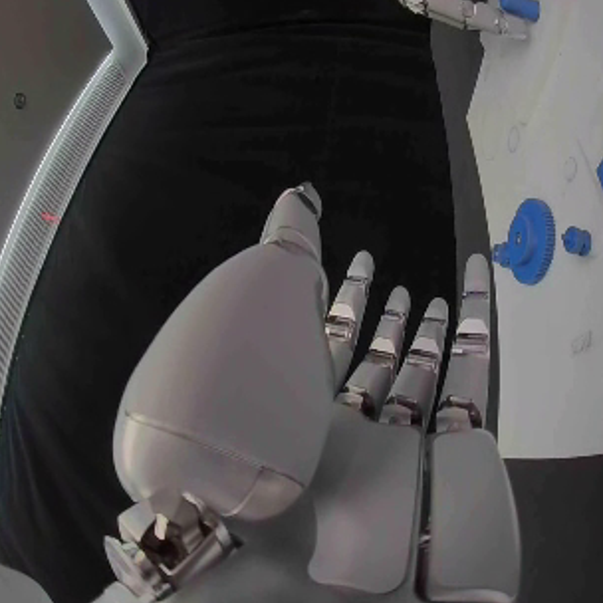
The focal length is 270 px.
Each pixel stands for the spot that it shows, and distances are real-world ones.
* **the point at 133,217 → the point at 50,302 length:** 517mm.
* **range delta the point at 86,203 minus the point at 125,312:** 156mm.
* **the point at 125,312 to the point at 86,203 straight line:** 568mm.
* **camera-to-point at 375,28 distance:** 941mm.
* **farther target (the point at 50,302, the point at 189,4):** The point at 189,4.
* **the point at 175,286 depth:** 754mm.
* **viewer distance to the point at 133,217:** 844mm.
* **estimated 3D distance, the point at 175,286 to the point at 189,4:** 1273mm.
